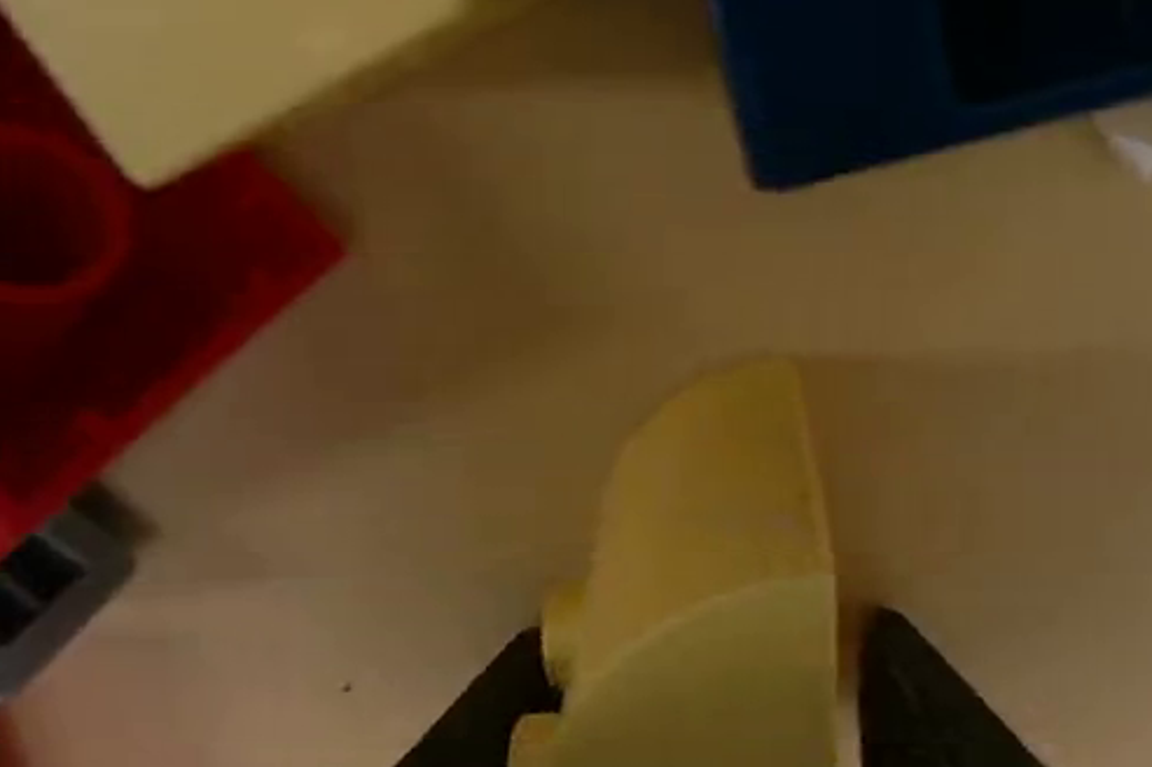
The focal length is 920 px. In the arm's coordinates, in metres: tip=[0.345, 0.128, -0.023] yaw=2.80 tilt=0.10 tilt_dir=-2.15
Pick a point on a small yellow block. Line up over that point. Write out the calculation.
Small yellow block: at (709, 726)
Going straight down, the gripper lands at: (709, 667)
Gap right in the picture ≈ 0.000 m
Gap up in the picture ≈ 0.017 m (measured in the arm's xy plane; from this camera angle, the point appears below the landing spot)
Picture right, in the arm's axes = (cos(yaw), sin(yaw)) = (cos(2.80), sin(2.80)) = (-0.942, 0.335)
Picture up, in the arm's axes = (-sin(yaw), cos(yaw)) = (-0.335, -0.942)
Move = gap right * picture right + gap up * picture up = 0.000 * (-0.942, 0.335) + 0.017 * (-0.335, -0.942) = (-0.006, -0.016) m
Goal = tip + move = (0.345, 0.128) + (-0.006, -0.016) = (0.339, 0.112) m
Length of the move = sqrt((-0.006)^2 + (-0.016)^2) = 0.017 m
Lined up already (within 0.02 m)? 0.017 < 0.02, so yes
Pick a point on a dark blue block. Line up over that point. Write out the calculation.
Dark blue block: at (837, 1)
Going straight down, the gripper lands at: (709, 667)
Gap right in the picture ≈ 0.005 m
Gap up in the picture ≈ 0.066 m
Picture right, in the arm's axes = (cos(yaw), sin(yaw)) = (cos(2.80), sin(2.80)) = (-0.942, 0.335)
Picture up, in the arm's axes = (-sin(yaw), cos(yaw)) = (-0.335, -0.942)
Move = gap right * picture right + gap up * picture up = 0.005 * (-0.942, 0.335) + 0.066 * (-0.335, -0.942) = (-0.027, -0.060) m
Goal = tip + move = (0.345, 0.128) + (-0.027, -0.060) = (0.318, 0.068) m
Length of the move = sqrt((-0.027)^2 + (-0.060)^2) = 0.066 m
Lined up already (within 0.02 m)? 0.066 >= 0.02, so no
